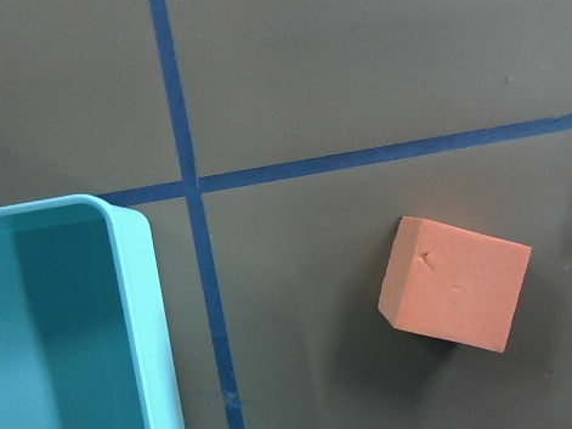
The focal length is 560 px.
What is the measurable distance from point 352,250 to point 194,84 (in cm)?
14.1

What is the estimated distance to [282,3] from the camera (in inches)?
13.69

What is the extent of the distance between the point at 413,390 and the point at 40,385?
0.763 feet

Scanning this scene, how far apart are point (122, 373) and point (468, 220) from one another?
0.778 ft

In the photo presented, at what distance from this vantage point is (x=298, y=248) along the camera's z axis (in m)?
0.354

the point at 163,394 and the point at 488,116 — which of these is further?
the point at 488,116

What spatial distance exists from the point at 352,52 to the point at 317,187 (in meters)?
0.086

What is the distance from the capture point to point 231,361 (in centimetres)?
35.7

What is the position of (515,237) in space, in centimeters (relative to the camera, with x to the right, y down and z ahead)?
(14.8, 1.5, 35.7)

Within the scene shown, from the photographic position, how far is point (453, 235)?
0.971 feet

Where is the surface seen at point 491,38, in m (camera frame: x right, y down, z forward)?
(0.129, -0.111, 0.351)

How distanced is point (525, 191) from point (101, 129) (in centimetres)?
26.7

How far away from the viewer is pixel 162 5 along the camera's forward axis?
0.346 metres

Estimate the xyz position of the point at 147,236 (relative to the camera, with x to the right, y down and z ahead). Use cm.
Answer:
(-8.1, 1.3, 33.7)

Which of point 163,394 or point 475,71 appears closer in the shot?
point 163,394

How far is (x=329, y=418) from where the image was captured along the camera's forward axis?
359 mm

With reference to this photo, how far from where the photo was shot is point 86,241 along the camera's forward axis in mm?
350

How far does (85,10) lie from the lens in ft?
1.134

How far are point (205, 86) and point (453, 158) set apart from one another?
16.0cm

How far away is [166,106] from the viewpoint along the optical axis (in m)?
0.349

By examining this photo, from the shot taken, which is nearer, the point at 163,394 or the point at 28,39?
the point at 163,394
